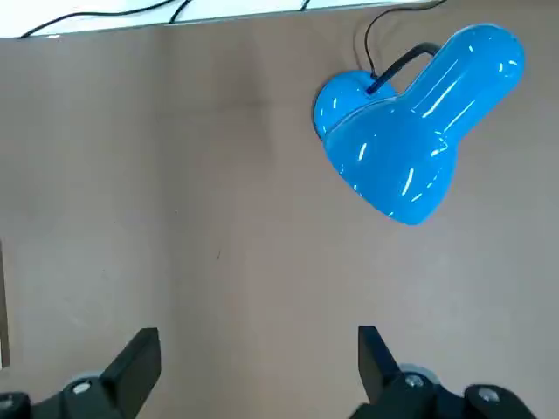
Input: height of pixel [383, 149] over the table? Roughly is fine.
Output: ~328 mm
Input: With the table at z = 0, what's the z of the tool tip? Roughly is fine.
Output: ~404 mm
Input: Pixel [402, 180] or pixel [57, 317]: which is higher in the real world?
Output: Pixel [402, 180]
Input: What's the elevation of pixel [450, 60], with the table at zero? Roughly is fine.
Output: ~339 mm
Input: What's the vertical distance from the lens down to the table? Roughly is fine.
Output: ~557 mm
